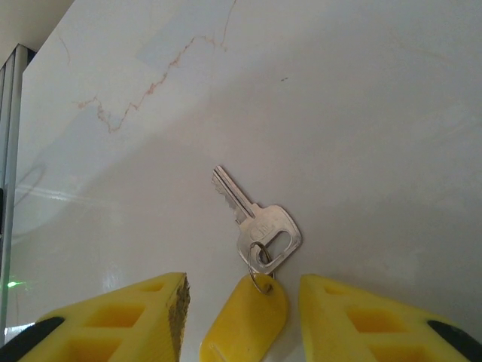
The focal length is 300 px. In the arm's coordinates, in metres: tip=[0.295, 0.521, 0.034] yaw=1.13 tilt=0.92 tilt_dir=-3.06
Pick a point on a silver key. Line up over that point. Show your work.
Silver key: pixel (260, 220)
Where the gripper would land: (267, 285)
Offset right in the image ≈ -0.003 m
Offset up in the image ≈ 0.024 m
Image right, in the arm's axes = (cos(yaw), sin(yaw)) = (cos(1.13), sin(1.13)) = (0.427, 0.904)
Image up, in the arm's axes = (-sin(yaw), cos(yaw)) = (-0.904, 0.427)
Move = offset right × image right + offset up × image up = -0.003 × (0.427, 0.904) + 0.024 × (-0.904, 0.427) = (-0.023, 0.008) m
Goal = tip + move = (0.295, 0.521) + (-0.023, 0.008) = (0.272, 0.529) m
Length of the move = √((-0.023)² + 0.008²) = 0.024 m
Lined up before moving (within 0.02 m)? 0.024 ≥ 0.02, so no
